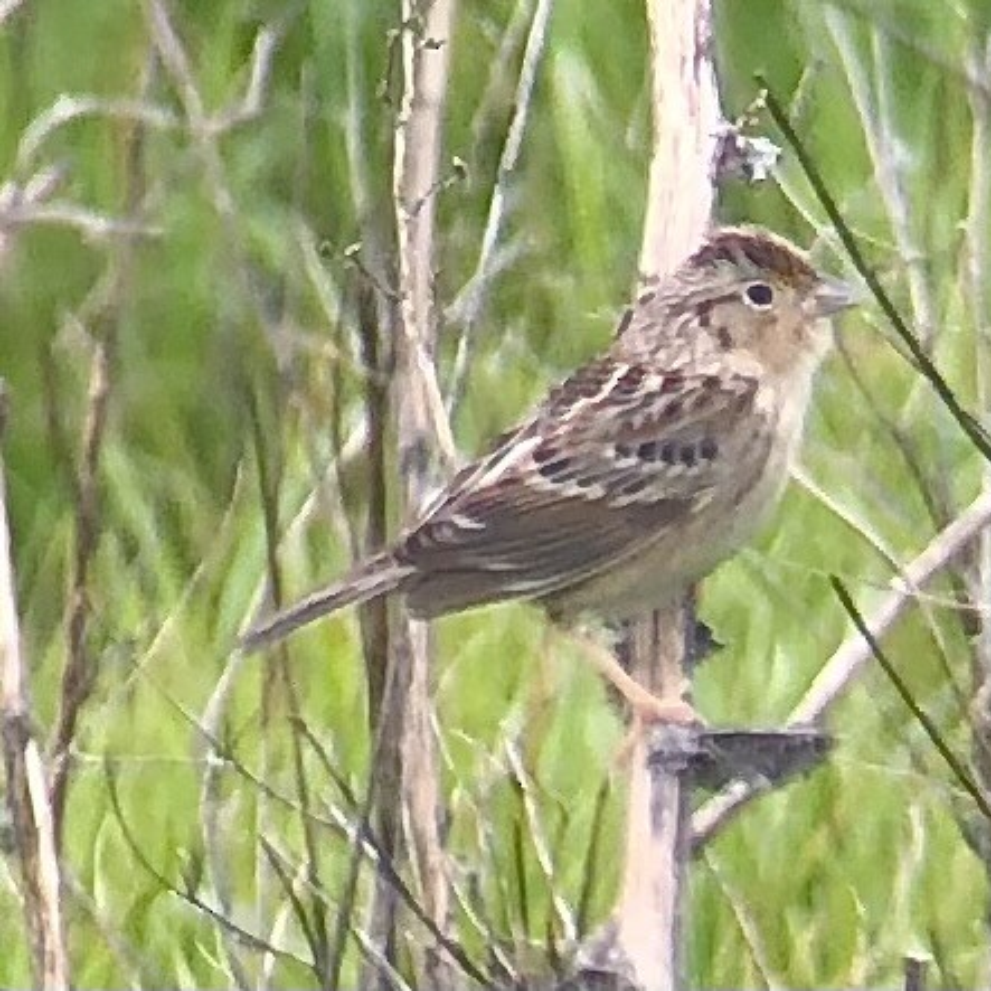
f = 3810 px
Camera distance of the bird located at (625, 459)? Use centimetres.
Roughly 66.3 cm.
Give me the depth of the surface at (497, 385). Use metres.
Roughly 0.660 m.
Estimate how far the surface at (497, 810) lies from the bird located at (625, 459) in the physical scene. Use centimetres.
Roughly 6.5 cm.
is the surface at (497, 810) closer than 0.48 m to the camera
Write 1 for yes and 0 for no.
0
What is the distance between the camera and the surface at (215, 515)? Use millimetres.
Roughly 662 mm.
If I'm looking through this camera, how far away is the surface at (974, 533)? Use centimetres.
Roughly 63.4 cm.
